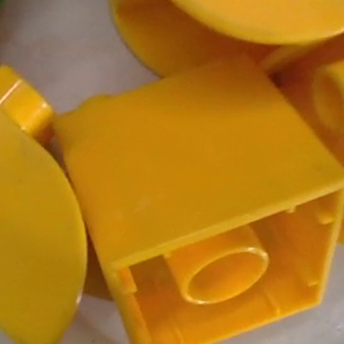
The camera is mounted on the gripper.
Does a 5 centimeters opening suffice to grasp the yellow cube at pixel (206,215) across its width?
yes
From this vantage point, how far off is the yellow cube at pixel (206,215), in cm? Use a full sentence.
The distance between the lens and the yellow cube at pixel (206,215) is 6.4 centimeters.
